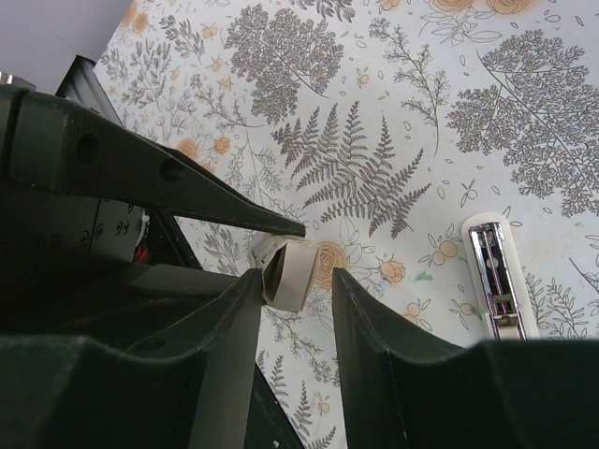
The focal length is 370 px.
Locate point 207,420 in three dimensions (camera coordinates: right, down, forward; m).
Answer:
(-0.016, 0.034, 0.064)

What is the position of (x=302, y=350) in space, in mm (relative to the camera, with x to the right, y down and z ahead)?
(3, 105, 315)

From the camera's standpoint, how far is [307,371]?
31.1 centimetres

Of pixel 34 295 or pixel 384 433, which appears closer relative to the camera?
pixel 384 433

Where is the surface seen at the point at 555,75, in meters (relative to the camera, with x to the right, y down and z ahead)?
(0.166, -0.100, 0.236)

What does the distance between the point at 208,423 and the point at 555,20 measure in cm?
30.6

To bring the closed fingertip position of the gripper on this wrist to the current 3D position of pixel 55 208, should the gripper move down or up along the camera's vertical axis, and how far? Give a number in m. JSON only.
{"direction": "up", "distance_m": 0.025}

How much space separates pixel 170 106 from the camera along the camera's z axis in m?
0.44

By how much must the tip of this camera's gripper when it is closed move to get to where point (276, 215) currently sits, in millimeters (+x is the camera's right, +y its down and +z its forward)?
(-9, -25, 15)

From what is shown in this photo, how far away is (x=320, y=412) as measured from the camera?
0.30 m

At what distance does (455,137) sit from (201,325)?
24.2cm

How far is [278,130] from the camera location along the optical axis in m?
0.35

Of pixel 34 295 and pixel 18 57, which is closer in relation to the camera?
pixel 34 295

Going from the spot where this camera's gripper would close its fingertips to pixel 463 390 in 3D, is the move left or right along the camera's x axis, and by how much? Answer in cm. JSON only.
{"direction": "right", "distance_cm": 1.8}

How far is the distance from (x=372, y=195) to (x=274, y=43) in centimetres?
19.0

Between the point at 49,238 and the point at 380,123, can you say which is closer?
the point at 49,238

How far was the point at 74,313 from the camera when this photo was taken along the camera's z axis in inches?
4.36

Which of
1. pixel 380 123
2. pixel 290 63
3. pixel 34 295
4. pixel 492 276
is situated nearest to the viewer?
pixel 34 295

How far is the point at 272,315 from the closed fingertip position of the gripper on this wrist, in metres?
0.20

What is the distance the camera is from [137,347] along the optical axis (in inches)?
2.83

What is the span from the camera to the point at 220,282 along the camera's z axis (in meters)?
0.17

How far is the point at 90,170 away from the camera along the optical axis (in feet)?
0.32

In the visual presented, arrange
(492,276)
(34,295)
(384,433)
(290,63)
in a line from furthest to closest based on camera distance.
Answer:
(290,63) > (492,276) > (34,295) > (384,433)

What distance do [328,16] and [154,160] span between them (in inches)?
11.16

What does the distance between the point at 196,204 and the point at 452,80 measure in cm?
22.6

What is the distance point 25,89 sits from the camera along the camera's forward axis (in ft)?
0.28

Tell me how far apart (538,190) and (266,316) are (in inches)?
9.31
